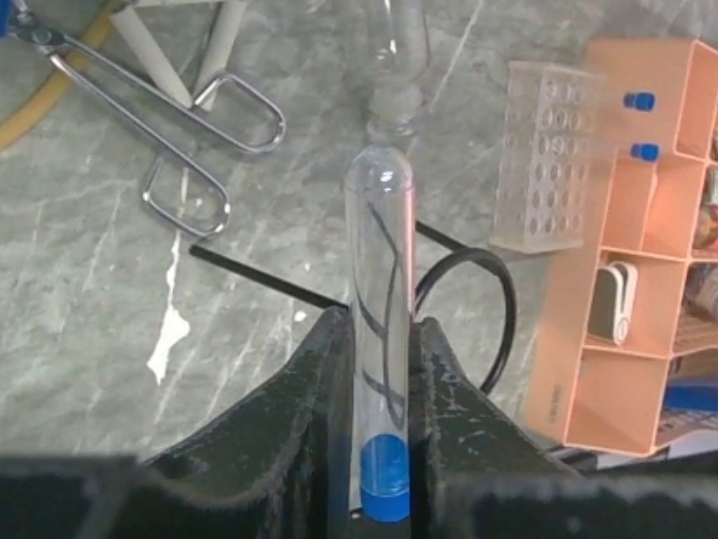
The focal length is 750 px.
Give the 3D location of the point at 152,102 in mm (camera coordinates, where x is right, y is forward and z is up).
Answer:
(-93, 348, 77)

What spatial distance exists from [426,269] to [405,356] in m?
0.390

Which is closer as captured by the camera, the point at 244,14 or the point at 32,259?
the point at 32,259

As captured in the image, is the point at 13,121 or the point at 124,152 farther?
the point at 124,152

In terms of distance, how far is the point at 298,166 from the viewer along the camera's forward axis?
0.414 m

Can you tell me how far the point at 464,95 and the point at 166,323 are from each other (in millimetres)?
245

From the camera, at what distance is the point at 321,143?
420 mm

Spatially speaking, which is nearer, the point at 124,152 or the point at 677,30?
the point at 124,152

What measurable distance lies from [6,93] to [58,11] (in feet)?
0.130

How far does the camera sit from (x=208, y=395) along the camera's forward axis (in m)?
0.407

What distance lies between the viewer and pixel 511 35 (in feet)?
1.681

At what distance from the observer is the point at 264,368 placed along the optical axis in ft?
1.407

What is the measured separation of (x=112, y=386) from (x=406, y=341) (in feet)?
0.923

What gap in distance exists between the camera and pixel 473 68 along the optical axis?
0.493m

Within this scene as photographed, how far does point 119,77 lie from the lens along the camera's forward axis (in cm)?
33.3

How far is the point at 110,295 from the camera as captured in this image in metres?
0.357

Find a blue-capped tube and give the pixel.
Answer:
[379, 243]

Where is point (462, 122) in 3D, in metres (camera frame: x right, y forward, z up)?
(0.070, 0.498, 0.098)
